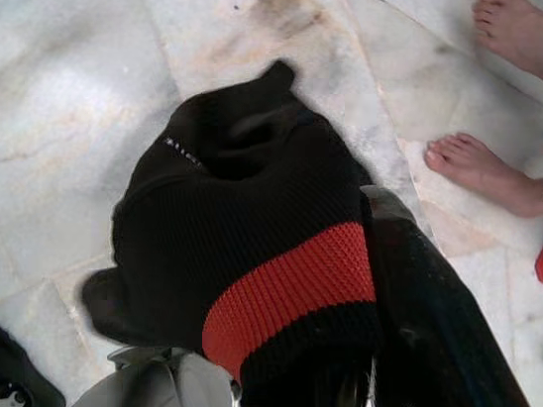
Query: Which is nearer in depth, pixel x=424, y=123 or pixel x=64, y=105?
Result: pixel x=64, y=105
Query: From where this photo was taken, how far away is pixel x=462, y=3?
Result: 718 millimetres
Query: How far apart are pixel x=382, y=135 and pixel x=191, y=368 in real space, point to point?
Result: 514 millimetres
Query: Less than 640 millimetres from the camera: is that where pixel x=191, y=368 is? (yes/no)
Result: yes
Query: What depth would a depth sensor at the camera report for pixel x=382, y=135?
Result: 684 millimetres
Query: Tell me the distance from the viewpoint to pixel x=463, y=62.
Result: 721 millimetres
